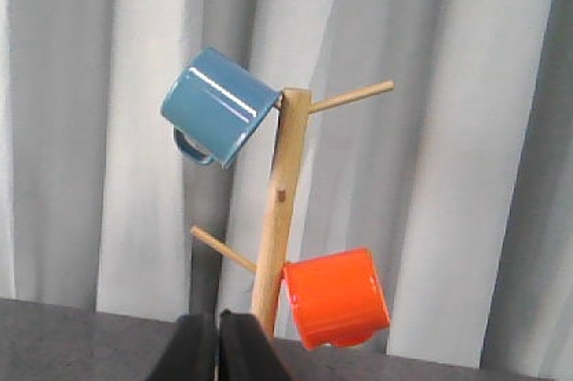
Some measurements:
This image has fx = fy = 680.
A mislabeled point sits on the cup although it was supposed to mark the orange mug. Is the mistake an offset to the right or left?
left
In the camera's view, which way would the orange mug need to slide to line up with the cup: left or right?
left
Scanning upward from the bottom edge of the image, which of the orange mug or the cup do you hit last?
the cup
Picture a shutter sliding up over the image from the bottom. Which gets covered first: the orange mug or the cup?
the orange mug
